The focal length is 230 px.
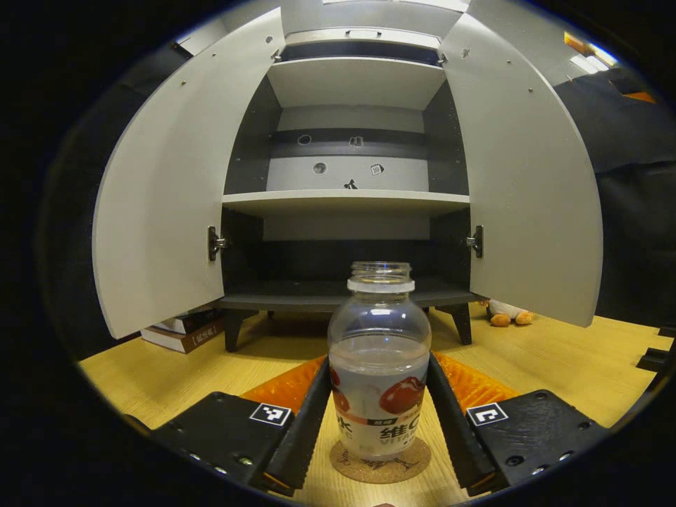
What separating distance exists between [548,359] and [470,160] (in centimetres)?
45.4

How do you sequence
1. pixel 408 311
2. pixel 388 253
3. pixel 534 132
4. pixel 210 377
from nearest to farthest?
pixel 408 311, pixel 534 132, pixel 210 377, pixel 388 253

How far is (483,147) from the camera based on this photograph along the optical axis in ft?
0.918

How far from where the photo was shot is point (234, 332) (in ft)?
1.211

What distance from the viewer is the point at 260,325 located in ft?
1.820

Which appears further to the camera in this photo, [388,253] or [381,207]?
[388,253]

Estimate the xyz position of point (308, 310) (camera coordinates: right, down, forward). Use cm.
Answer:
(-5.1, 10.7, 36.2)

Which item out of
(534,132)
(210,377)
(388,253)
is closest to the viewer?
(534,132)

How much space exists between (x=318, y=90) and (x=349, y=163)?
300 mm

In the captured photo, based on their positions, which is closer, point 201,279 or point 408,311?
point 408,311

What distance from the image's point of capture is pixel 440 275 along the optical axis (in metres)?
0.500

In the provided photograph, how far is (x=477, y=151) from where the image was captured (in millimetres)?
300

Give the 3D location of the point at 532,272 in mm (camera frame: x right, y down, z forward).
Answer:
(237, 27, 200)

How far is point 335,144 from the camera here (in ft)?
1.974

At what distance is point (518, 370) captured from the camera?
0.228m

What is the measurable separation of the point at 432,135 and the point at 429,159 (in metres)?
0.085

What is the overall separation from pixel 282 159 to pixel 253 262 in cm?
34.8

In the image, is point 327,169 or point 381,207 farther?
point 327,169

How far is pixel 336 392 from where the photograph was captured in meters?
0.116

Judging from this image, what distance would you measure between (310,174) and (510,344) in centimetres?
69.7

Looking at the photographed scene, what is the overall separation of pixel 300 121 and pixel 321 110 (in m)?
0.079

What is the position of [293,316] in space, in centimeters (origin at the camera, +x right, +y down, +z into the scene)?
(-13.9, 21.1, 64.3)

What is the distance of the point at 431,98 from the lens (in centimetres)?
49.7
